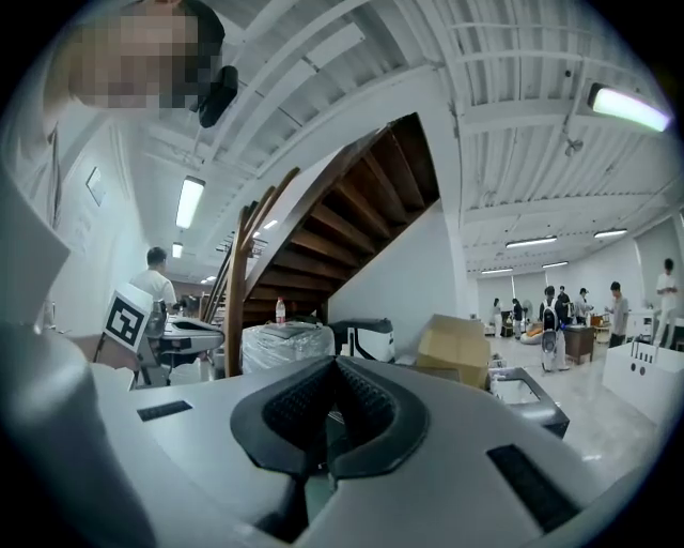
**How far away from the viewer does the spot at (215, 218) sit?**
Relative to the camera, the spot at (215, 218) sits at a depth of 2.01 metres.

**Tell me how far it is between the spot at (215, 218) and the spot at (362, 216).**
The vector from the spot at (215, 218) to the spot at (362, 216) has a length of 2.20 metres.

**What's the z-distance of the spot at (357, 172) from the camera?**
The camera sees the spot at (357, 172) at a depth of 1.08 metres.

